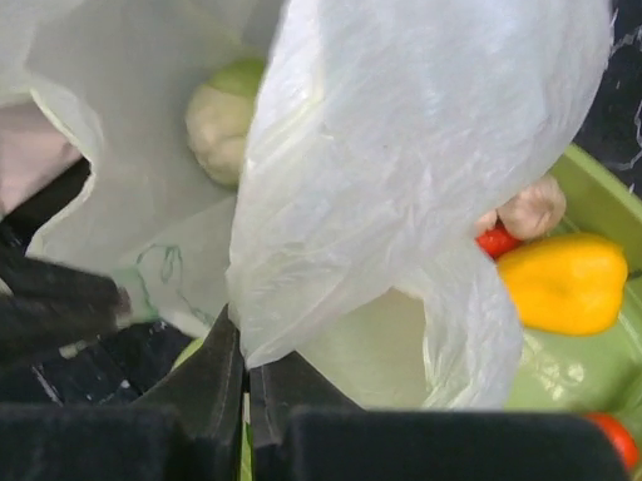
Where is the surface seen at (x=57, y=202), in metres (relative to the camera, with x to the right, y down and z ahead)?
(-0.248, -0.036, 0.483)

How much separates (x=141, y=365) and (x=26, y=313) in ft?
1.266

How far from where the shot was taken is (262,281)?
105mm

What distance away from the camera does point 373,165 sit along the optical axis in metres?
0.109

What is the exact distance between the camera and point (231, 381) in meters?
0.089

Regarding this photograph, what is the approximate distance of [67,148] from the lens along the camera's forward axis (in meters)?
0.464

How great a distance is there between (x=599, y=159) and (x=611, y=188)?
0.091 m

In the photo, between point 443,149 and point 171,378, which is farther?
point 443,149

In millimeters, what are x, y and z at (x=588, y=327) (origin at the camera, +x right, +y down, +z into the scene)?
(177, 58, 386)

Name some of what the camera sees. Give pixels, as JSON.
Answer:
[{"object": "cabbage", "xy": [223, 124]}]

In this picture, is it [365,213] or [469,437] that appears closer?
[469,437]

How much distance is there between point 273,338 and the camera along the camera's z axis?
10.4cm

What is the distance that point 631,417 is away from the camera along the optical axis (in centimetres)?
42.5

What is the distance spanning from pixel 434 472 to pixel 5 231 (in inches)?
21.43

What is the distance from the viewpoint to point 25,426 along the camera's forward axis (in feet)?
0.103

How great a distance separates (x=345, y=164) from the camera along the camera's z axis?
10.6 cm

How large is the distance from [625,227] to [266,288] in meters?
0.356

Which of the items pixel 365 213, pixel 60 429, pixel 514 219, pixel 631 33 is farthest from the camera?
pixel 631 33
